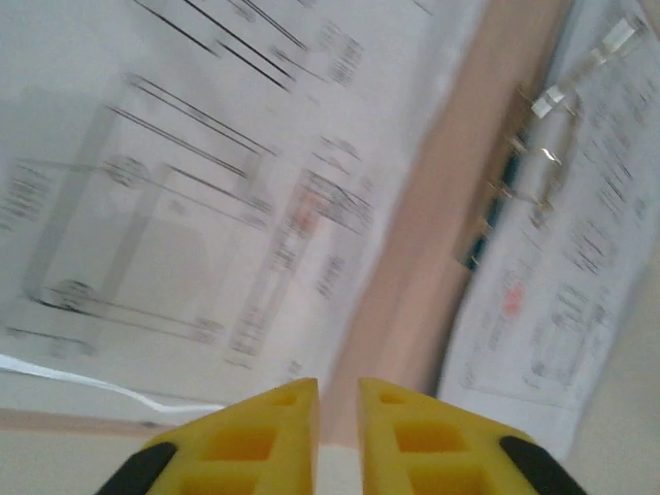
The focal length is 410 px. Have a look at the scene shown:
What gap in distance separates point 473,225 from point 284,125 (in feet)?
0.392

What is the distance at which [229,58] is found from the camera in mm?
132

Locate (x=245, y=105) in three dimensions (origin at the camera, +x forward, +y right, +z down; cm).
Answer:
(13.8, -2.9, -4.8)

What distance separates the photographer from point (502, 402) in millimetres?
267

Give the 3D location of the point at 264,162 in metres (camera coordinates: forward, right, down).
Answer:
(0.145, -0.024, -0.030)

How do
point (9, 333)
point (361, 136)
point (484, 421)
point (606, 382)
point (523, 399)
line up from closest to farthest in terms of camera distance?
point (484, 421)
point (9, 333)
point (361, 136)
point (523, 399)
point (606, 382)

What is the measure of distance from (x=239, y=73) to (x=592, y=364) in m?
0.352

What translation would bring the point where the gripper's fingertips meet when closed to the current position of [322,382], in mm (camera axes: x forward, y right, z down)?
(87, -5, 25)

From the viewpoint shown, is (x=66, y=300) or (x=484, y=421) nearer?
(x=484, y=421)

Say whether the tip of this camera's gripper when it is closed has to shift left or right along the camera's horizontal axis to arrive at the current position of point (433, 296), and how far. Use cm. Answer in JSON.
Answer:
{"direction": "right", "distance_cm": 5.2}

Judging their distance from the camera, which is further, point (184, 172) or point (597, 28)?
point (597, 28)

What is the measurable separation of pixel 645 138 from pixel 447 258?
21.8 centimetres

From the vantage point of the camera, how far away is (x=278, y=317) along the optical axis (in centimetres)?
16.1

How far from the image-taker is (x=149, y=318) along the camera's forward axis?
13.5 cm

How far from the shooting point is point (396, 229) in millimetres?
186

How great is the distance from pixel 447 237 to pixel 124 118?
0.497 feet

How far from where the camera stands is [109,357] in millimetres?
130

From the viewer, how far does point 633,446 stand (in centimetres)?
42.6

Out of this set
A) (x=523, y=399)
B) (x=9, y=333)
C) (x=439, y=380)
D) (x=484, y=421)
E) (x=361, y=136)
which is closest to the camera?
(x=484, y=421)

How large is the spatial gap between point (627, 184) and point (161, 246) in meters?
0.328

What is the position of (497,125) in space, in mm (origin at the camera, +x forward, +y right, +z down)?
(209, 87, -63)

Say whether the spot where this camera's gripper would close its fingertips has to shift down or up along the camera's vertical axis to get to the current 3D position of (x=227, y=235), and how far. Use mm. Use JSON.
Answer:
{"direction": "up", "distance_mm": 39}

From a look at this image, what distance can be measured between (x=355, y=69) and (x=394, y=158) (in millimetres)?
40

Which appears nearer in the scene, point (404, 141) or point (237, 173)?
point (237, 173)

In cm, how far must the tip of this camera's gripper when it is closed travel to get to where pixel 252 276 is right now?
7.0

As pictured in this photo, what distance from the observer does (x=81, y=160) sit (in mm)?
116

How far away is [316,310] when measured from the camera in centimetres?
17.0
